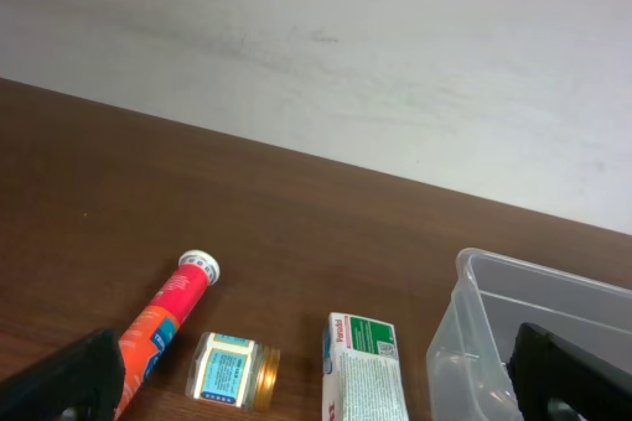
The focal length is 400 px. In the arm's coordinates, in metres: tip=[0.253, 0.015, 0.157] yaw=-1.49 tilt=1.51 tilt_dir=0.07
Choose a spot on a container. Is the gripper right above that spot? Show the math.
Container: at (233, 373)
Spot straight below the gripper: below the image
Offset right in the image ≈ -0.020 m
Offset up in the image ≈ 0.089 m
Image right, in the arm's axes = (cos(yaw), sin(yaw)) = (cos(-1.49), sin(-1.49)) = (0.081, -0.997)
Image up, in the arm's axes = (-sin(yaw), cos(yaw)) = (0.997, 0.081)
Move = offset right * image right + offset up * image up = -0.020 * (0.081, -0.997) + 0.089 * (0.997, 0.081) = (0.087, 0.027) m
Goal = tip + move = (0.253, 0.015) + (0.087, 0.027) = (0.340, 0.042) m
Distance to move = sqrt(0.087^2 + 0.027^2) = 0.091 m
Lined up (within 0.02 m)? 0.091 >= 0.02, so no
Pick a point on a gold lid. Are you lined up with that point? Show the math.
Gold lid: at (272, 357)
Spot straight below the gripper: below the image
Offset right in the image ≈ 0.001 m
Offset up in the image ≈ 0.104 m
Image right, in the arm's axes = (cos(yaw), sin(yaw)) = (cos(-1.49), sin(-1.49)) = (0.081, -0.997)
Image up, in the arm's axes = (-sin(yaw), cos(yaw)) = (0.997, 0.081)
Move = offset right * image right + offset up * image up = 0.001 * (0.081, -0.997) + 0.104 * (0.997, 0.081) = (0.104, 0.007) m
Goal = tip + move = (0.253, 0.015) + (0.104, 0.007) = (0.357, 0.022) m
Distance to move = sqrt(0.104^2 + 0.007^2) = 0.104 m
Lined up (within 0.02 m)? 0.104 >= 0.02, so no
